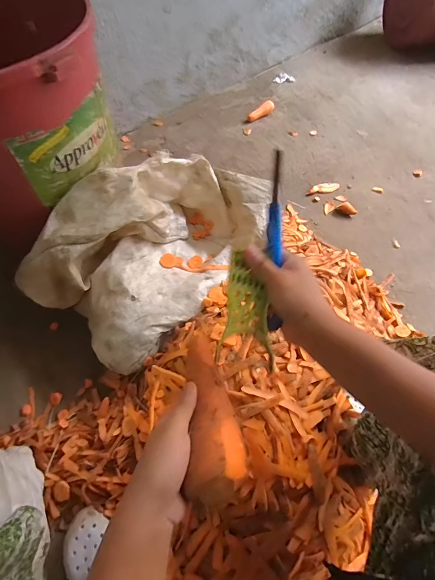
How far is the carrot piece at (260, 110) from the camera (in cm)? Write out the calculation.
Edge pixels: (247, 122), (273, 101)
Physical span ≈ 13.3 cm
Span in the image = √((273 - 247)² + (122 - 101)²) = 33 px
Focal length ≈ 330 px
Depth = focal length · physical span / span in the image = 330 · 13.3 / 33 = 133.0 cm
